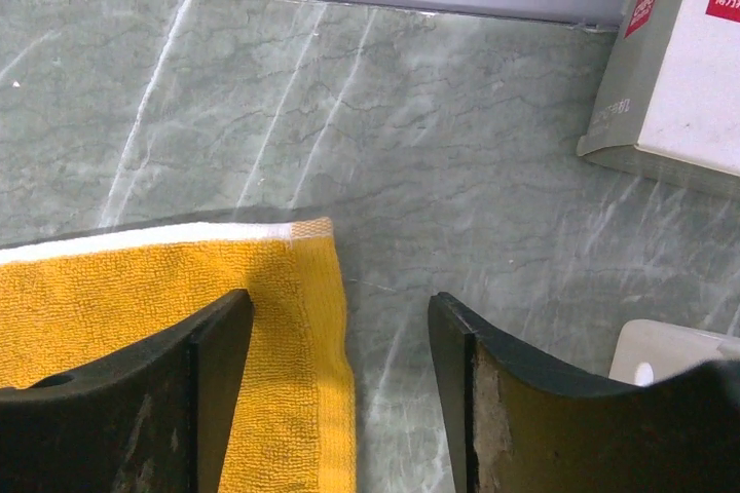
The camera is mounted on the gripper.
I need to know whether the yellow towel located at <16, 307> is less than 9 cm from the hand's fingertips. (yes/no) no
